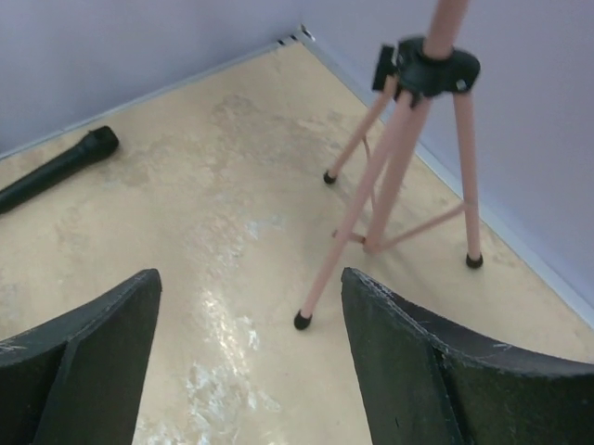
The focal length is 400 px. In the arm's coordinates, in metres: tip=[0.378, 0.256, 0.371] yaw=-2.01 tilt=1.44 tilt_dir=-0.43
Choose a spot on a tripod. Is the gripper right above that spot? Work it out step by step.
Tripod: pixel (434, 68)
Where the gripper would land: below the picture
Error right in the picture ≈ 0.127 m
Error up in the picture ≈ 0.188 m
Picture right, in the arm's axes = (cos(yaw), sin(yaw)) = (cos(-2.01), sin(-2.01)) = (-0.425, -0.905)
Picture up, in the arm's axes = (-sin(yaw), cos(yaw)) = (0.905, -0.425)
Move = error right * picture right + error up * picture up = 0.127 * (-0.425, -0.905) + 0.188 * (0.905, -0.425) = (0.116, -0.195) m
New position = tip + move = (0.378, 0.256) + (0.116, -0.195) = (0.494, 0.061) m
Distance to move = sqrt(0.116^2 + (-0.195)^2) = 0.227 m
Lined up (within 0.02 m)? 0.227 >= 0.02, so no
